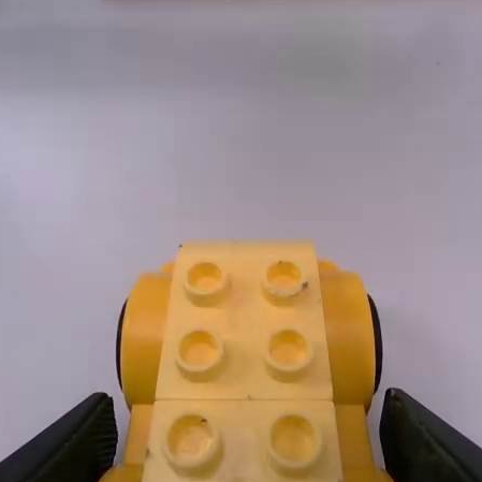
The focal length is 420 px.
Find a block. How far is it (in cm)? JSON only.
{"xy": [244, 330], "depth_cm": 7.3}
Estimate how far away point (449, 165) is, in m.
0.171
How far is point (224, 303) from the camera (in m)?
0.076
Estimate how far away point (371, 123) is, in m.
0.192
